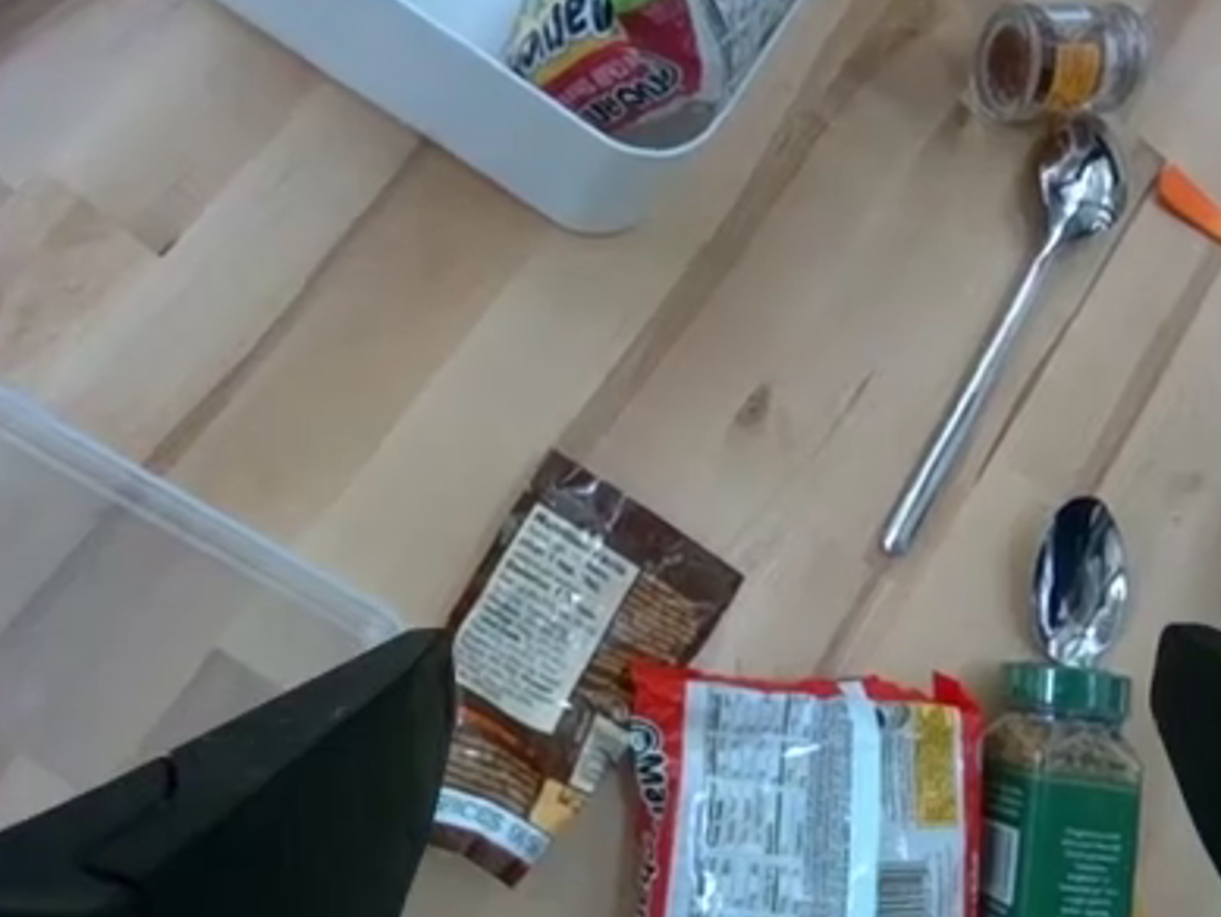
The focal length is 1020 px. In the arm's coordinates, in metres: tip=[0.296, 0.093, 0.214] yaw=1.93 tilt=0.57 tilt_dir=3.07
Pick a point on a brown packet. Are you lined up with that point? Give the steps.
Brown packet: at (597, 591)
Going straight down, the gripper lands at: (572, 659)
Error right in the picture ~ 0.008 m
Error up in the picture ~ 0.022 m
Picture right, in the arm's axes = (cos(yaw), sin(yaw)) = (cos(1.93), sin(1.93)) = (-0.352, 0.936)
Picture up, in the arm's axes = (-sin(yaw), cos(yaw)) = (-0.936, -0.352)
Move = error right * picture right + error up * picture up = 0.008 * (-0.352, 0.936) + 0.022 * (-0.936, -0.352) = (-0.023, 0.000) m
Goal = tip + move = (0.296, 0.093) + (-0.023, 0.000) = (0.273, 0.093) m
Distance to move = sqrt((-0.023)**2 + 0.000**2) = 0.023 m
Lined up (within 0.02 m)? 0.023 >= 0.02, so no
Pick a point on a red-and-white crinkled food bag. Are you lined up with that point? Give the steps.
Red-and-white crinkled food bag: at (808, 777)
Going straight down, the gripper lands at: (572, 659)
Error right in the picture ~ 0.070 m
Error up in the picture ~ -0.036 m
Picture right, in the arm's axes = (cos(yaw), sin(yaw)) = (cos(1.93), sin(1.93)) = (-0.352, 0.936)
Picture up, in the arm's axes = (-sin(yaw), cos(yaw)) = (-0.936, -0.352)
Move = error right * picture right + error up * picture up = 0.070 * (-0.352, 0.936) + (-0.036) * (-0.936, -0.352) = (0.009, 0.078) m
Goal = tip + move = (0.296, 0.093) + (0.009, 0.078) = (0.305, 0.171) m
Distance to move = sqrt(0.009**2 + 0.078**2) = 0.079 m
Lined up (within 0.02 m)? 0.079 >= 0.02, so no
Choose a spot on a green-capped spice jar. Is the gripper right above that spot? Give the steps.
Green-capped spice jar: at (1059, 752)
Going straight down, the gripper lands at: (572, 659)
Error right in the picture ~ 0.153 m
Error up in the picture ~ -0.030 m
Picture right, in the arm's axes = (cos(yaw), sin(yaw)) = (cos(1.93), sin(1.93)) = (-0.352, 0.936)
Picture up, in the arm's axes = (-sin(yaw), cos(yaw)) = (-0.936, -0.352)
Move = error right * picture right + error up * picture up = 0.153 * (-0.352, 0.936) + (-0.030) * (-0.936, -0.352) = (-0.026, 0.154) m
Goal = tip + move = (0.296, 0.093) + (-0.026, 0.154) = (0.270, 0.247) m
Distance to move = sqrt((-0.026)**2 + 0.154**2) = 0.156 m
Lined up (within 0.02 m)? 0.156 >= 0.02, so no
